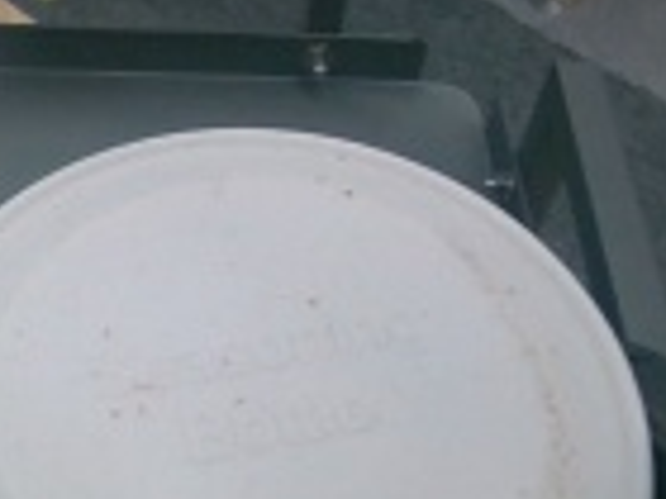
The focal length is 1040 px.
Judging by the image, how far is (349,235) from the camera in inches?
3.65

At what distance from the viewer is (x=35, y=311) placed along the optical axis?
0.082 meters

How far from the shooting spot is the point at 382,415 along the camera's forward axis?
81 millimetres

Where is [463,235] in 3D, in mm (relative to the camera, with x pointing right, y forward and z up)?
(11, 95, 1)

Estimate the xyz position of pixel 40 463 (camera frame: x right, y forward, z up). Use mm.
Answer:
(-21, 73, -16)

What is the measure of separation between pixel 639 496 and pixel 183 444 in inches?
1.33

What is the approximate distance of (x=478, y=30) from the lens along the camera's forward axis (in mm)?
1770

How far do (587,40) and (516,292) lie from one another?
176.2cm

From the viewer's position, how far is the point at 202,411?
78mm

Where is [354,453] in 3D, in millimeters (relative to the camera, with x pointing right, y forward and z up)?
(1, 78, -15)

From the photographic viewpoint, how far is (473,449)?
0.080 metres

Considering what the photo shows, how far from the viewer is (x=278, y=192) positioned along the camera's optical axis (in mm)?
95

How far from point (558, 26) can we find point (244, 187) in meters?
1.775

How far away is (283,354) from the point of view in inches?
3.27

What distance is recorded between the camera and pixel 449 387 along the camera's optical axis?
0.275ft
